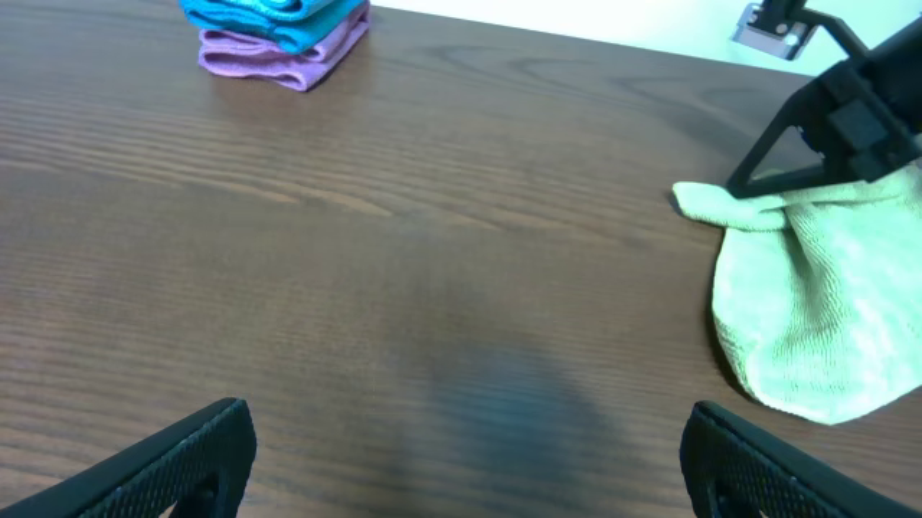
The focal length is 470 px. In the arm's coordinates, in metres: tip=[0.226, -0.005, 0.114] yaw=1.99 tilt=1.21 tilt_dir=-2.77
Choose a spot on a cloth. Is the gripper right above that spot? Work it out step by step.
Cloth: pixel (817, 274)
Going straight down, the gripper lands: below the image
Error right in the image: about 0.249 m
Error up in the image: about 0.164 m
Image right, in the arm's axes = (cos(yaw), sin(yaw)) = (cos(1.99), sin(1.99)) = (-0.407, 0.913)
Image up, in the arm's axes = (-sin(yaw), cos(yaw)) = (-0.913, -0.407)
Move = error right * image right + error up * image up = 0.249 * (-0.407, 0.913) + 0.164 * (-0.913, -0.407) = (-0.251, 0.161) m
Goal = tip + move = (0.226, -0.005) + (-0.251, 0.161) = (-0.025, 0.156) m
Distance to move = sqrt((-0.251)^2 + 0.161^2) = 0.298 m
Lined up (within 0.02 m)? 0.298 >= 0.02, so no
